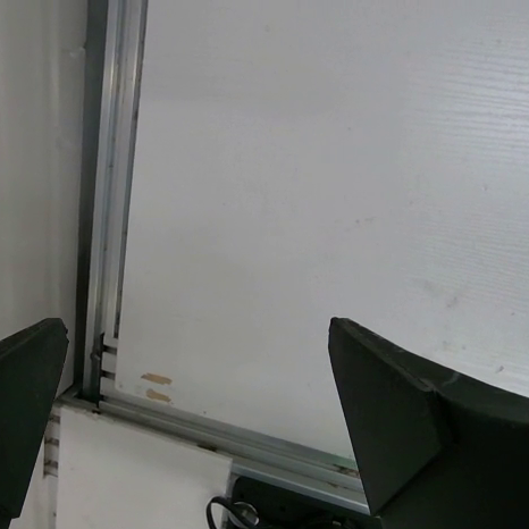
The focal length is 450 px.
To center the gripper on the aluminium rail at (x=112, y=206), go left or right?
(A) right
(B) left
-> B
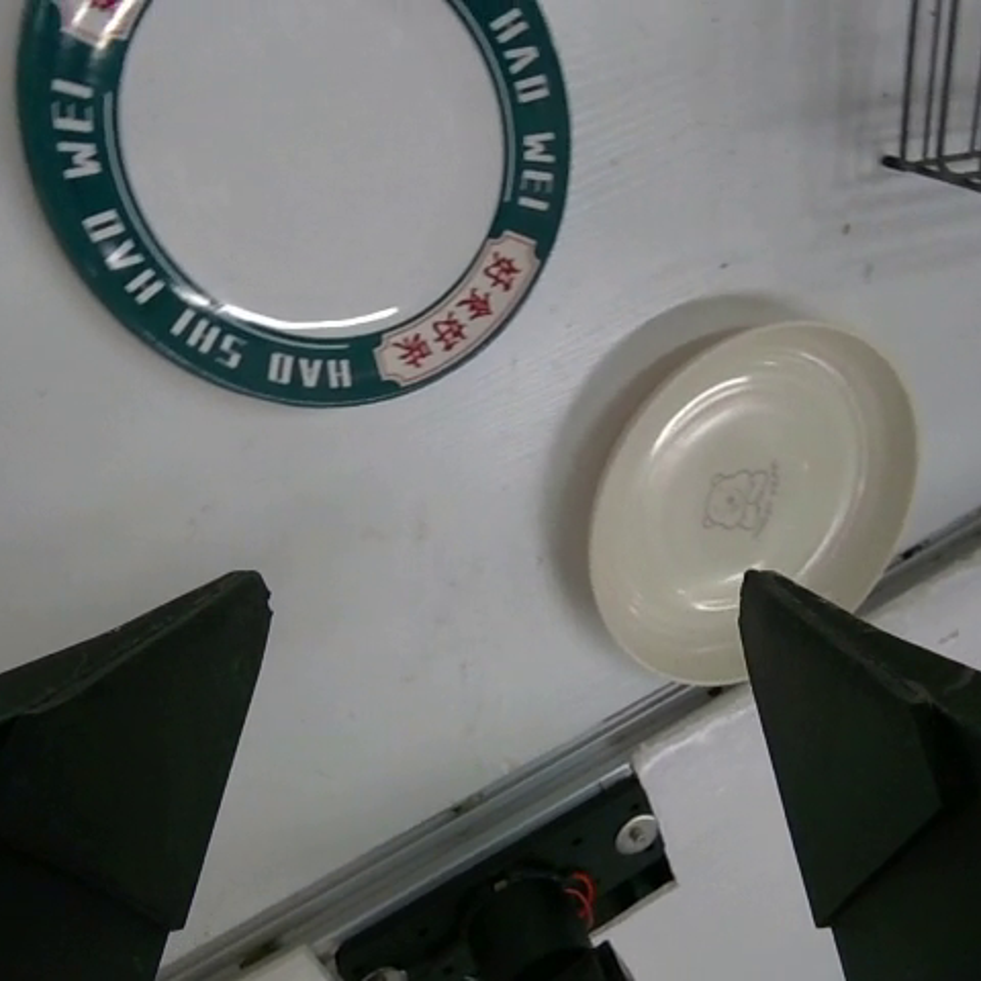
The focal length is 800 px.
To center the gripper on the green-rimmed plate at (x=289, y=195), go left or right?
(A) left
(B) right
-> A
